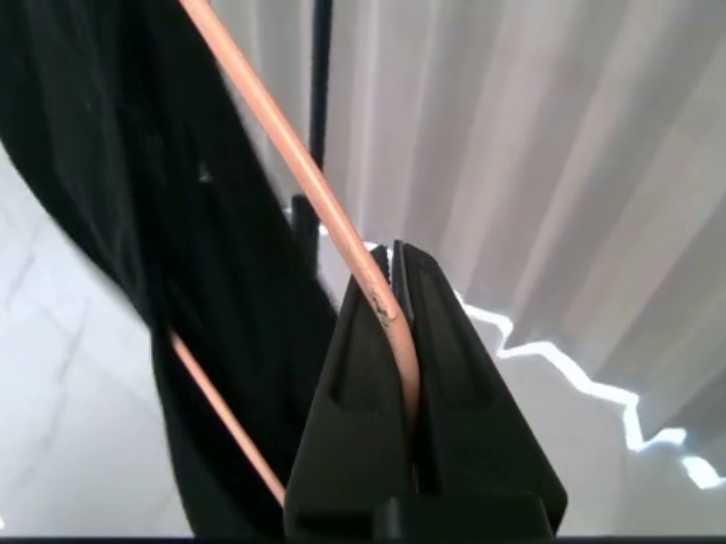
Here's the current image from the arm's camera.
Prompt: Which is nearer to the camera, would you say: point 129,457 or point 649,375? Use a full sentence.
Response: Of point 129,457 and point 649,375, the lower depth value goes to point 129,457.

Prompt: Tell me the distance from the viewpoint to point 150,452. [m] Use a full sentence.
Response: From where the picture was taken, point 150,452 is about 1.159 metres away.

Prompt: is point 599,141 closer than 2 metres to the camera
Yes or no?
Response: Yes

Prompt: Estimate depth: point 616,105. [m] Use a full sentence.
Response: Measured from the camera, point 616,105 is 1.020 metres away.

Prompt: Tell me the distance from the viewpoint to point 41,449. [m] Use a full sentence.
Response: The distance between the lens and point 41,449 is 1.139 metres.

Prompt: How far would I have to move to get from point 41,449 to point 599,141 in a straight line (m)? Use a full sentence.
Response: The distance from point 41,449 to point 599,141 is 1.469 metres.

Prompt: How far apart are point 150,452 and point 616,105 in real space, point to point (m)? Use a full sentence.
Response: A string stretched from point 150,452 to point 616,105 would measure 1.301 metres.

Prompt: distance camera point 68,496
[m] Use a full sentence.
Response: From the viewpoint of this photo, point 68,496 is 1.073 metres away.

